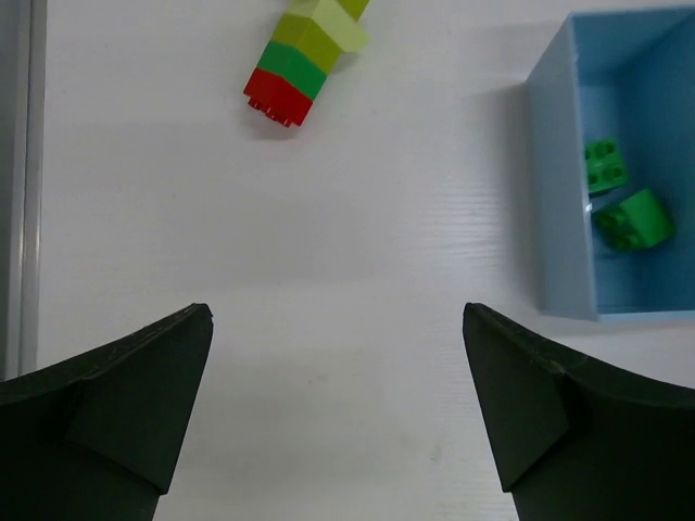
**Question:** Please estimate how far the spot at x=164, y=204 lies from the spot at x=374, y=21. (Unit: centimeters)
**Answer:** 19.9 centimeters.

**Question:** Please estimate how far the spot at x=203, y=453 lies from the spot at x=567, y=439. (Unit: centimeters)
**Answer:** 27.0 centimeters.

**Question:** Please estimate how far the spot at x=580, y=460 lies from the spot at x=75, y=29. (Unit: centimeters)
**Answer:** 40.6 centimeters.

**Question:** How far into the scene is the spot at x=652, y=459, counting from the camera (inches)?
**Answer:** 2.3 inches.

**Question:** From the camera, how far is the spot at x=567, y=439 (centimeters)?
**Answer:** 7.9 centimeters.

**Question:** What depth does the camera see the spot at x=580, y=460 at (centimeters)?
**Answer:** 7.5 centimeters.

